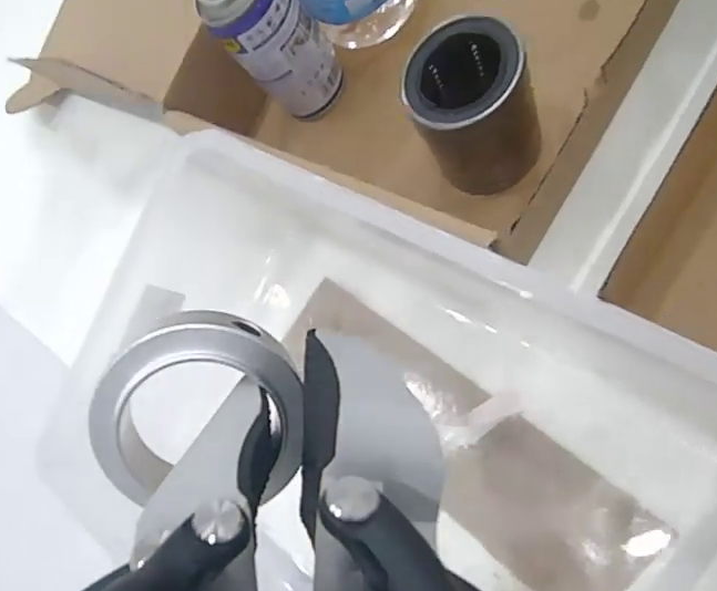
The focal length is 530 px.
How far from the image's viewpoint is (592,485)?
24.3 centimetres

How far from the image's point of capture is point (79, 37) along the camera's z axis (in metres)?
0.44

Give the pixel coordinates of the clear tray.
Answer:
[577, 321]

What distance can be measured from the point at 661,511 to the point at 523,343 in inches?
3.73

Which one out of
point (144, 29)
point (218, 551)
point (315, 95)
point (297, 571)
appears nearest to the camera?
point (218, 551)

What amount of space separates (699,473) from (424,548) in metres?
0.21

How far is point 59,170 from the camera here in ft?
1.46

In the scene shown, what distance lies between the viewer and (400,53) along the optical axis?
0.34 m

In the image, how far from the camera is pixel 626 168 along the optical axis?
0.28 m

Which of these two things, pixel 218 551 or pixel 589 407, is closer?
pixel 218 551

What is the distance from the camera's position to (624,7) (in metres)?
0.29

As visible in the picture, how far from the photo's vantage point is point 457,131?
0.24 meters

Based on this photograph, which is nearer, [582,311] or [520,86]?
[582,311]

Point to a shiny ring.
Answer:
[111, 425]

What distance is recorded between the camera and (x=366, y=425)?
3.89 inches

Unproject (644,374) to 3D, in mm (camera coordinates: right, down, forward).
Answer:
(127, 36, 249)

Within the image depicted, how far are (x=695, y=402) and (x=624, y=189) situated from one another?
0.10 meters

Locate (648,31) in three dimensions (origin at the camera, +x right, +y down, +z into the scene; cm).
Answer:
(12.8, -11.6, 26.6)

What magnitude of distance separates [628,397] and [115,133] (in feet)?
1.33
